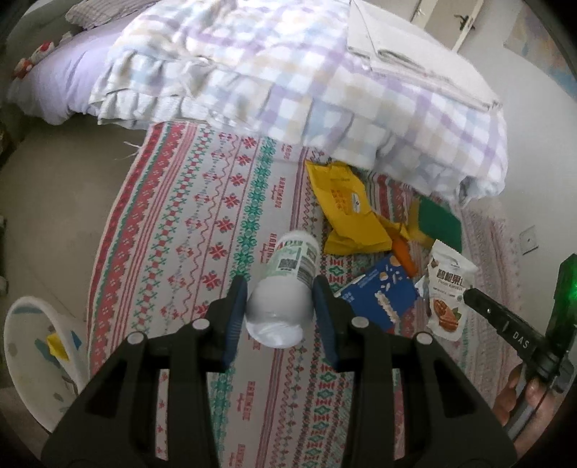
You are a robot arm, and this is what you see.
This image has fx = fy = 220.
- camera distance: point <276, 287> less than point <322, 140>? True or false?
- true
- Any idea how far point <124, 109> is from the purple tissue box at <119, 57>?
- I can't find the purple tissue box in this picture.
